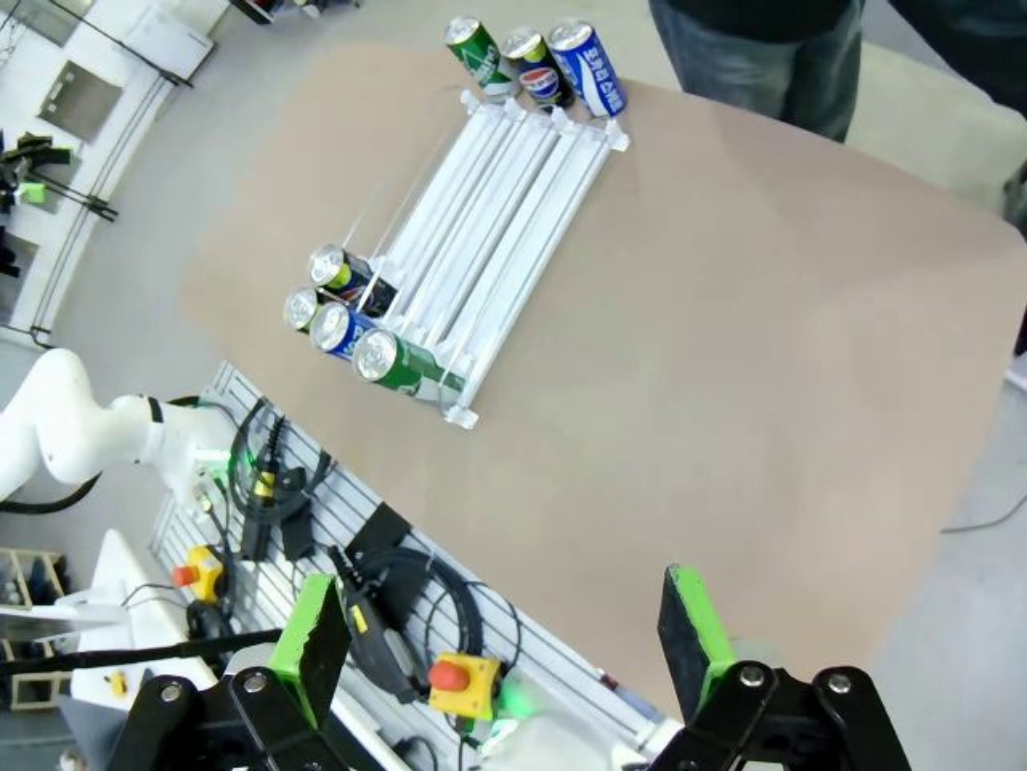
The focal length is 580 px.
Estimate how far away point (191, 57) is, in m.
3.047
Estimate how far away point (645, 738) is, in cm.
61.4
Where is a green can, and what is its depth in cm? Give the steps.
Position in the image: (390, 362)
Endpoints: (397, 391), (418, 347)
Apparent size = √((418 − 397)² + (391 − 347)²) = 49 px
Real size ≈ 4.6 cm
Distance from the camera = focal length × real size / apparent size = 580 × 4.6 / 49 = 54.4 cm
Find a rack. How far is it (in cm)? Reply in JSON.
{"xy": [466, 261], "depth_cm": 67.6}
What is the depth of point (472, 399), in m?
0.642
